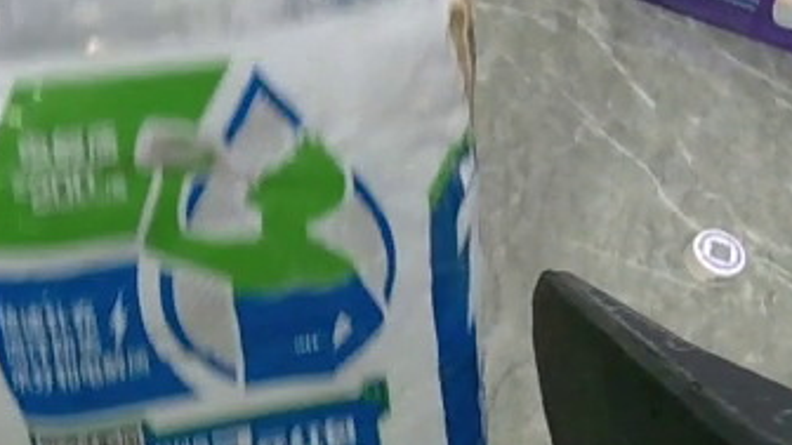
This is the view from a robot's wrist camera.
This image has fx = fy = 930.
If the picture were rotated 90 degrees to the right, would the white cap @ (717, 257) sit above or below the bottle @ (130, 3)? -> Below.
If the bottle @ (130, 3) slid steadily rightward across the picture while the white cap @ (717, 257) stayed put, would their side-to-side gap shrink at first? -> Yes.
